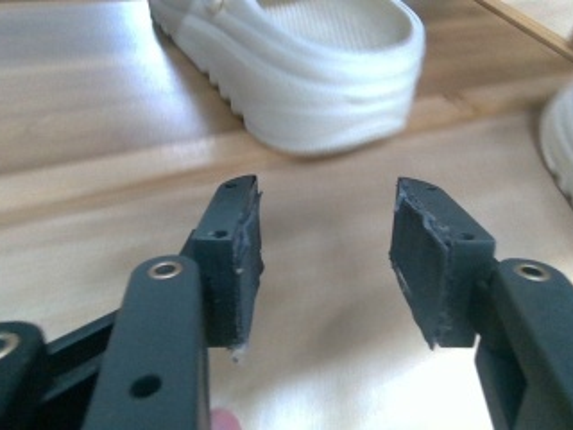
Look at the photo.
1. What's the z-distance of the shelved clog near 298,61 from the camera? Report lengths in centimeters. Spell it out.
sixteen centimetres
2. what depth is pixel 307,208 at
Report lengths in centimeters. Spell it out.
eighteen centimetres
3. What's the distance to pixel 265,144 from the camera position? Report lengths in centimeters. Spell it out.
nineteen centimetres
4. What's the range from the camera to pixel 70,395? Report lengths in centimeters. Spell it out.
six centimetres
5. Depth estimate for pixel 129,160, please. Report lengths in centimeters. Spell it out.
eighteen centimetres
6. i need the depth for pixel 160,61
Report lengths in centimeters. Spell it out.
twenty-four centimetres
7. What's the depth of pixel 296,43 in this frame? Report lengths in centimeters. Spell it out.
sixteen centimetres
